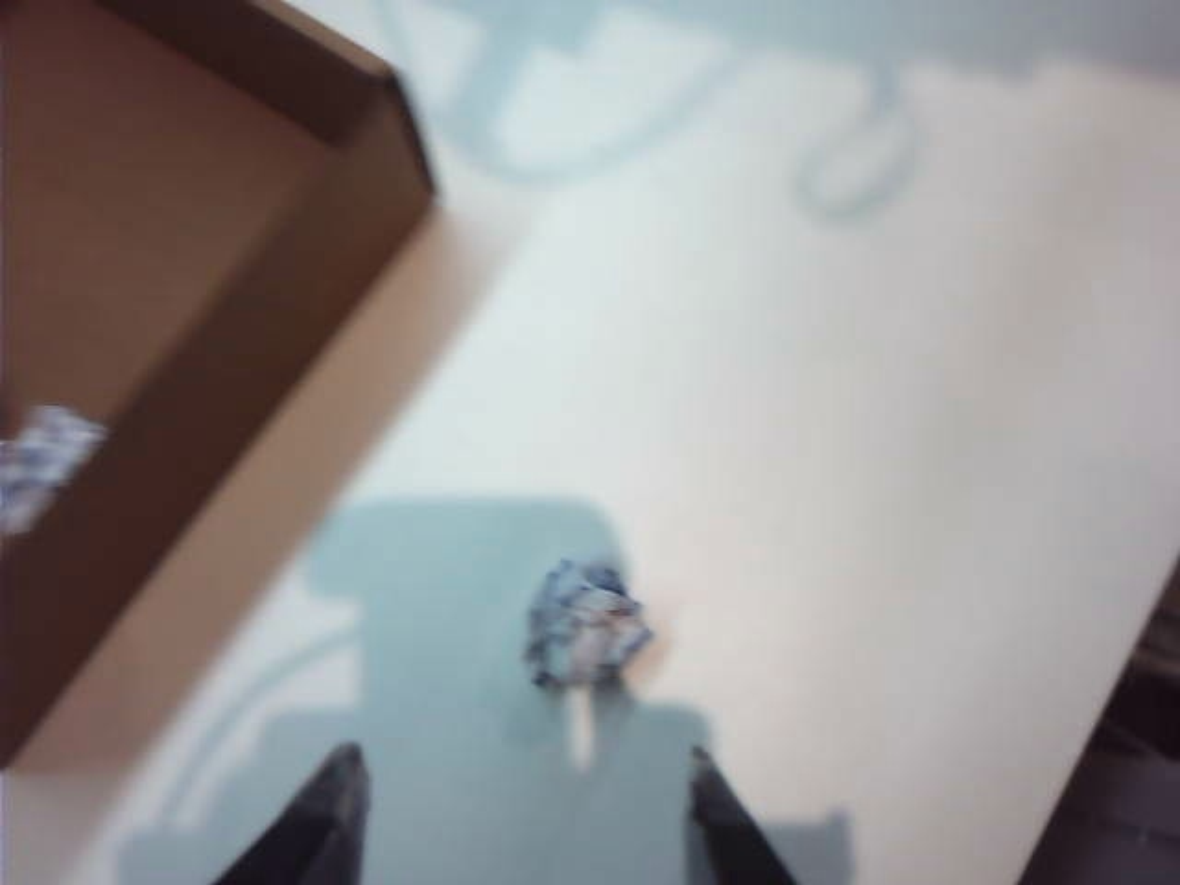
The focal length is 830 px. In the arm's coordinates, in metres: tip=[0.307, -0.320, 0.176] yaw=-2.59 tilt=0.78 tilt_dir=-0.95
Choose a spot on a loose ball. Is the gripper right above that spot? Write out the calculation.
Loose ball: pixel (587, 625)
Spot straight below the gripper: (603, 718)
Offset right in the image ≈ -0.003 m
Offset up in the image ≈ 0.024 m
Image right, in the arm's axes = (cos(yaw), sin(yaw)) = (cos(-2.59), sin(-2.59)) = (-0.852, -0.524)
Image up, in the arm's axes = (-sin(yaw), cos(yaw)) = (0.524, -0.852)
Move = offset right × image right + offset up × image up = -0.003 × (-0.852, -0.524) + 0.024 × (0.524, -0.852) = (0.015, -0.019) m
New position = tip + move = (0.307, -0.320) + (0.015, -0.019) = (0.322, -0.339) m
Length of the move = √(0.015² + (-0.019)²) = 0.024 m
Lined up (within 0.02 m)? 0.024 ≥ 0.02, so no
